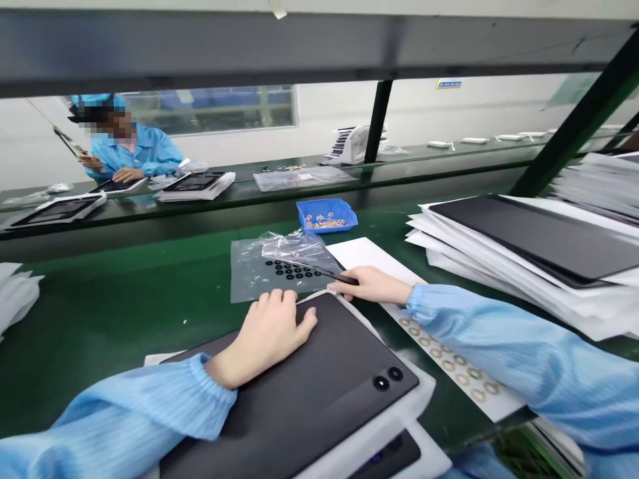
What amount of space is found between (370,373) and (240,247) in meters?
0.348

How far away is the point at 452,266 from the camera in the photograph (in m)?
0.375

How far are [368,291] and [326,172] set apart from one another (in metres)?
0.848

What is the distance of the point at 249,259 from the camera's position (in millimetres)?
400

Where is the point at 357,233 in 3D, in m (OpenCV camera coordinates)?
(0.084, -0.018, 0.486)

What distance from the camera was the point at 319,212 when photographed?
571 mm

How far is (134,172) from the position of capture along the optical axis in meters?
0.946

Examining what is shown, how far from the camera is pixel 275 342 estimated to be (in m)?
0.215

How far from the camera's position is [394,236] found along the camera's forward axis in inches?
18.68

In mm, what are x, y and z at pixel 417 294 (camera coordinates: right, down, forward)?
(113, 85, 257)

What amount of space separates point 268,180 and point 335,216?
49.0 cm

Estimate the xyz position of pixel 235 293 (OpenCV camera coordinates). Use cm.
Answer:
(-13.8, 11.7, 32.6)

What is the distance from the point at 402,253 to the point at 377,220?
0.501 ft

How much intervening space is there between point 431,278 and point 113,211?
1.169m

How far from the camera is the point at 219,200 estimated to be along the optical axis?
0.737 meters

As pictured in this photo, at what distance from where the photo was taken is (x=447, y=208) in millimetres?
420

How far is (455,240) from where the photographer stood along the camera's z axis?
38.3 centimetres

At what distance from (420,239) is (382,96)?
0.906 metres
